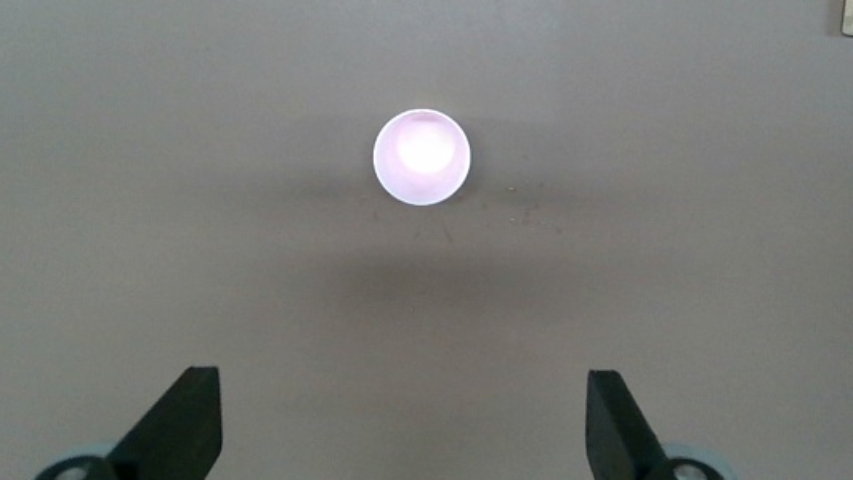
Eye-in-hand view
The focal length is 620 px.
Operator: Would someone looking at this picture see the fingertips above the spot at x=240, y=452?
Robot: Yes
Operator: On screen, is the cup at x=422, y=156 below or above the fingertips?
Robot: Above
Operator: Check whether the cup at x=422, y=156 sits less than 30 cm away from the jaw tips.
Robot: No
